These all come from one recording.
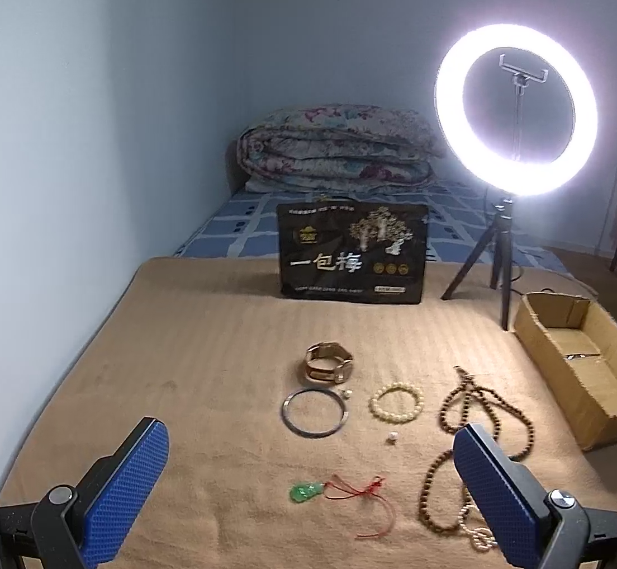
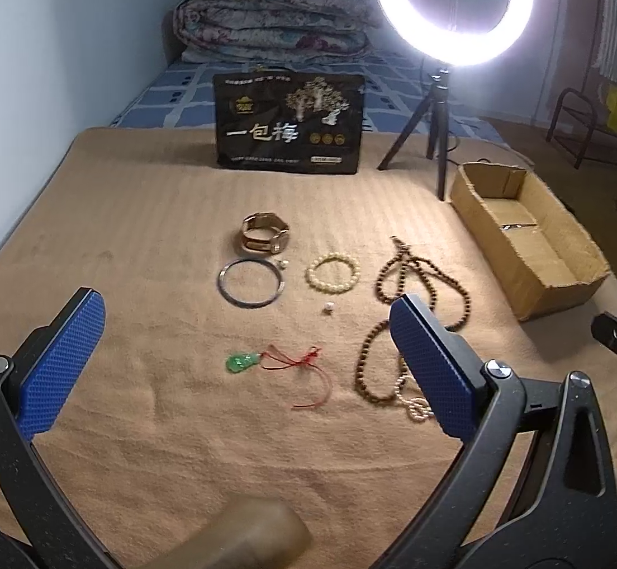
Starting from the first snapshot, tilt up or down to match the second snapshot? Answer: Down.
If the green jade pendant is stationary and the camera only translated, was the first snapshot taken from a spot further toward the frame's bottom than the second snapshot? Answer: No.
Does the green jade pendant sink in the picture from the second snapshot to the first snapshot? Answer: Yes.
